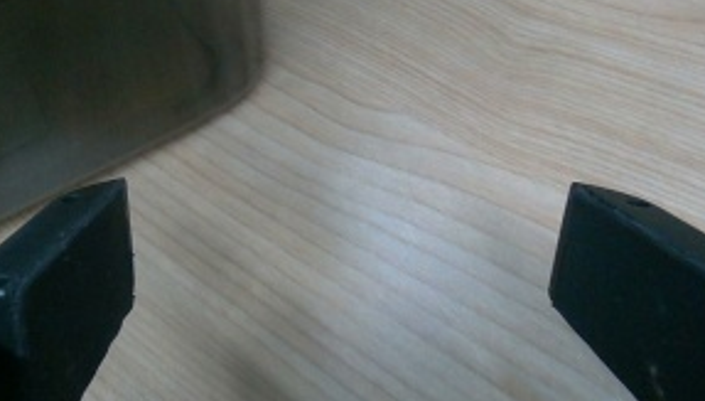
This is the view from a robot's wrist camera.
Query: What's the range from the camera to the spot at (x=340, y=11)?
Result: It's about 7.6 inches away.
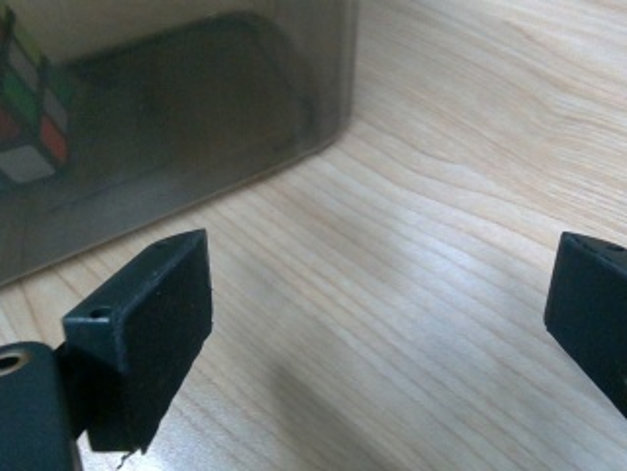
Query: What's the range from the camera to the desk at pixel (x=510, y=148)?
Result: It's about 6.2 inches away.
